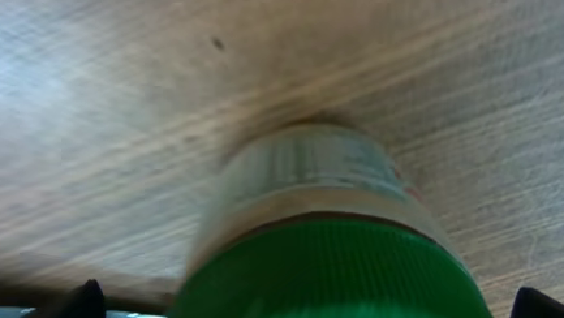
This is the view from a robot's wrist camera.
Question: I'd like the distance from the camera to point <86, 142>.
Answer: 0.138 metres

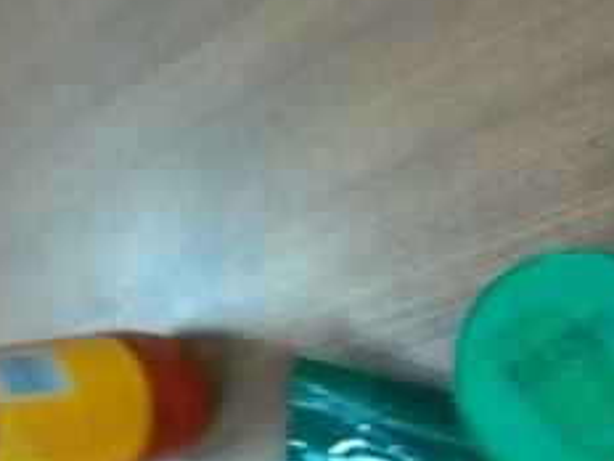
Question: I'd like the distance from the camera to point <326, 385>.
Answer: 0.341 metres

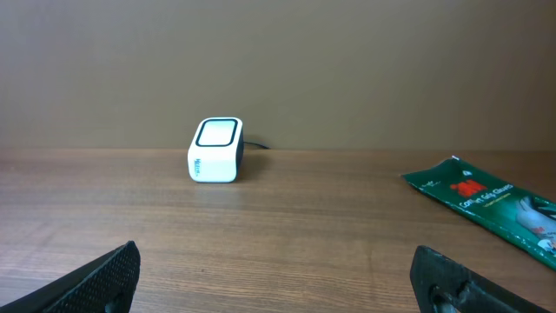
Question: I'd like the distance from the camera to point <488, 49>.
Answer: 0.512 metres

